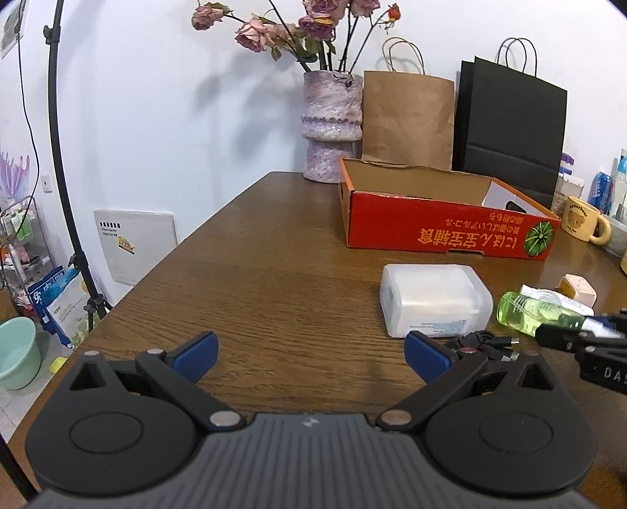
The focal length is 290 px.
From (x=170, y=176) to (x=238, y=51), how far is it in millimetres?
422

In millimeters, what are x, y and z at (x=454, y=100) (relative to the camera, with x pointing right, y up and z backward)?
(318, 361, -523)

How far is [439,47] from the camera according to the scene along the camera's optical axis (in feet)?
1.638

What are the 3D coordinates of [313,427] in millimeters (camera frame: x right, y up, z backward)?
(0, -36, -57)

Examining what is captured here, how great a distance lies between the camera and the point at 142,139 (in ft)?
2.446

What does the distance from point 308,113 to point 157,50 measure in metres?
0.547

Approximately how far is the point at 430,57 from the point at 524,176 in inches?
13.71

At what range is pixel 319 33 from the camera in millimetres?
401

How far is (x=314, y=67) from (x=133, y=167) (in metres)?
0.658

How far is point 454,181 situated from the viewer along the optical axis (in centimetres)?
51.8

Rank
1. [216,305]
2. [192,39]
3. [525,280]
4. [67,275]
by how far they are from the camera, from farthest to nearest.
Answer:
[67,275], [192,39], [525,280], [216,305]

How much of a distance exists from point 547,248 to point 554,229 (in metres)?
0.032

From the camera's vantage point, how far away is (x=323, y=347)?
0.215 m

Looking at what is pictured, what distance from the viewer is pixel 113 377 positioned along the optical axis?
68mm

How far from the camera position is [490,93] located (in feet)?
1.461

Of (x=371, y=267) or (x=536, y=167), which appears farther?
(x=536, y=167)

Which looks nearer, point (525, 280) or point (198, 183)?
point (525, 280)

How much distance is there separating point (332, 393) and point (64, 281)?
139.0 centimetres

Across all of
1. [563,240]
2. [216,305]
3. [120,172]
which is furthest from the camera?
[120,172]

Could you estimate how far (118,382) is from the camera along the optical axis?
6.6cm

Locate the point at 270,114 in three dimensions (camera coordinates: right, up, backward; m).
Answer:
(-0.104, 0.370, -0.662)

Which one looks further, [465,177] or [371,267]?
[465,177]

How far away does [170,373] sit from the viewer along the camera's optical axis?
77 millimetres
